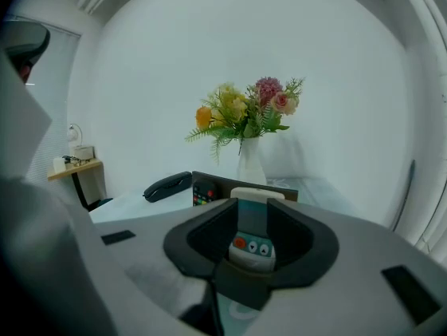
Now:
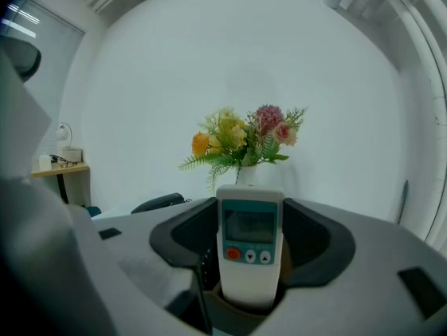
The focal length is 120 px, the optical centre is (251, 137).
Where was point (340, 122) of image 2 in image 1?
[344, 97]
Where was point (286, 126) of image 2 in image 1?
[284, 95]
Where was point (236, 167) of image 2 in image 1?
[238, 138]
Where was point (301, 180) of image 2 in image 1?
[306, 155]
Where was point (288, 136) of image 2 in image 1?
[287, 105]
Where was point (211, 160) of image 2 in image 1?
[215, 132]
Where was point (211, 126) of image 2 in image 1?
[214, 102]
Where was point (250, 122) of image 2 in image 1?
[250, 95]
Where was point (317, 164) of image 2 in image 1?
[321, 139]
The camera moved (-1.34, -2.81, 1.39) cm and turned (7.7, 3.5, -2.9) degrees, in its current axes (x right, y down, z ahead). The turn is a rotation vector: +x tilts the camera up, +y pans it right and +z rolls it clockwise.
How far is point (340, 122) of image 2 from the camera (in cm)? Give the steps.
Match in image 1: (344, 97)
Lens distortion: too large to triangulate
Depth by eye ≈ 47.0 cm
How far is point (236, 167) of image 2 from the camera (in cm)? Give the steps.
Match in image 1: (238, 138)
Lens distortion: small
Without the rotation = (238, 138) rotated by (-7.7, -3.5, 2.9) degrees = (230, 153)
Disparity in y = 153 - 167 = -14 px
Pixels from centre = 153 - 137 = 16 px
Depth = (focal length × move down - pixels from centre × move ahead) / disparity = (120 × (-2.81) - 16 × 1.39) / (-14) = (-337.2 - 22.24) / (-14) = -359.44 / (-14) = 25.7 cm
